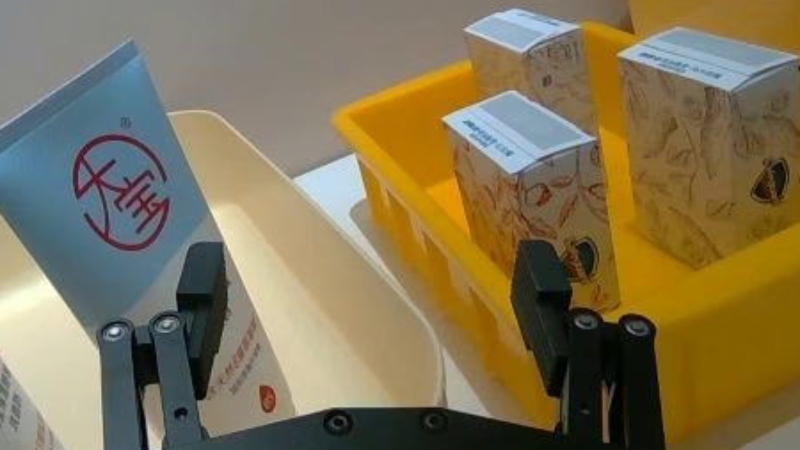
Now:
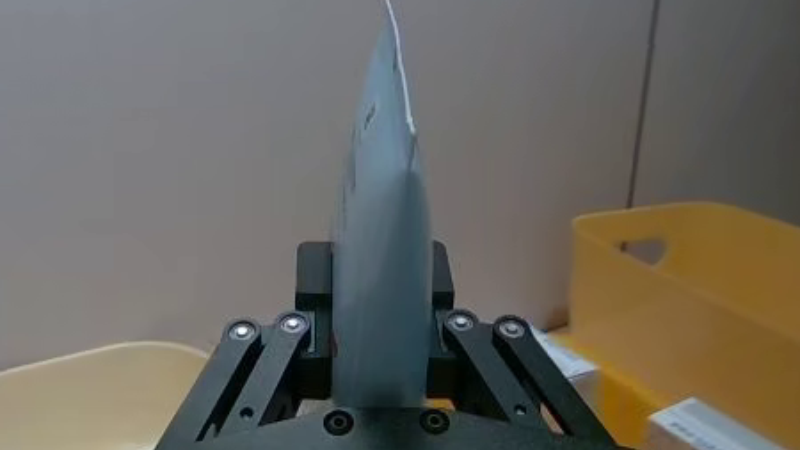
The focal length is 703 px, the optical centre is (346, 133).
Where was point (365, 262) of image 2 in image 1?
moved
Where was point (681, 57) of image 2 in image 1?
out of view
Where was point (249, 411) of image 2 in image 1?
on the gripper
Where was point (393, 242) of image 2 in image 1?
moved
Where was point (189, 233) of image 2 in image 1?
[168, 4]
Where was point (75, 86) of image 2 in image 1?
out of view
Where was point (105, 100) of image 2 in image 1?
out of view
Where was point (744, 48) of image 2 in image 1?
out of view
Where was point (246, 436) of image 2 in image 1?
on the gripper
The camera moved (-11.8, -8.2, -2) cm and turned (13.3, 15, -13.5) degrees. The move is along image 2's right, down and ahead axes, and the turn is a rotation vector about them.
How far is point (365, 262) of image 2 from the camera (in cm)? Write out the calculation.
Same point in image 1: it moved, so can't triangulate
Depth ≈ 13.8 cm
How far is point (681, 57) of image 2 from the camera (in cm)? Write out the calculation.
Same point in image 1: out of view, so can't triangulate
Depth ≈ 66.1 cm
